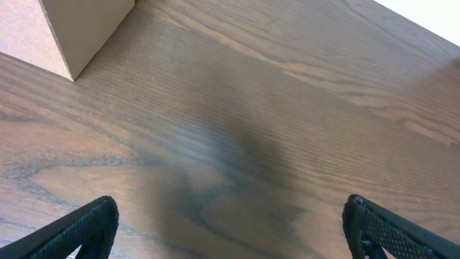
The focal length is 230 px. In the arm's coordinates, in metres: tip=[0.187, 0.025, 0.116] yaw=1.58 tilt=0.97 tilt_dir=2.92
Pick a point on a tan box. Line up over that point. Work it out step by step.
Tan box: at (56, 31)
Where the gripper would land: (180, 236)
Error right in the picture ~ -0.121 m
Error up in the picture ~ 0.136 m
Picture right, in the arm's axes = (cos(yaw), sin(yaw)) = (cos(1.58), sin(1.58)) = (-0.009, 1.000)
Picture up, in the arm's axes = (-sin(yaw), cos(yaw)) = (-1.000, -0.009)
Move = error right * picture right + error up * picture up = -0.121 * (-0.009, 1.000) + 0.136 * (-1.000, -0.009) = (-0.135, -0.122) m
Target = tip + move = (0.187, 0.025) + (-0.135, -0.122) = (0.052, -0.097) m
Length of the move = sqrt((-0.135)**2 + (-0.122)**2) = 0.182 m
Lined up before moving (within 0.02 m)? 0.182 >= 0.02, so no
